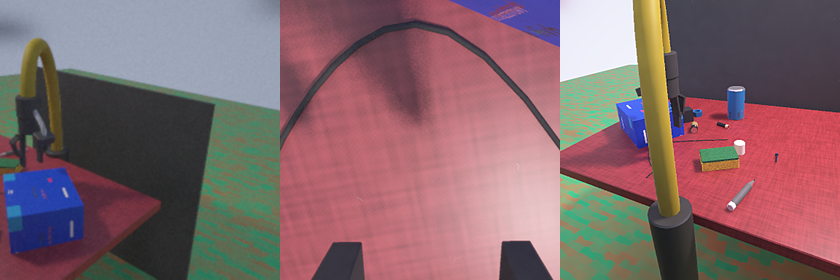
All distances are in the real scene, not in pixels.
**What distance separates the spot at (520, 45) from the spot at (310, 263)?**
roughly 17.1 centimetres

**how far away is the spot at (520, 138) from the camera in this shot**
roughly 18.0 centimetres

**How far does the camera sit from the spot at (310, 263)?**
roughly 20.3 centimetres

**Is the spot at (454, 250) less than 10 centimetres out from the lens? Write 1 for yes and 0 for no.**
0

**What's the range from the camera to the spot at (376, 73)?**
roughly 17.2 centimetres

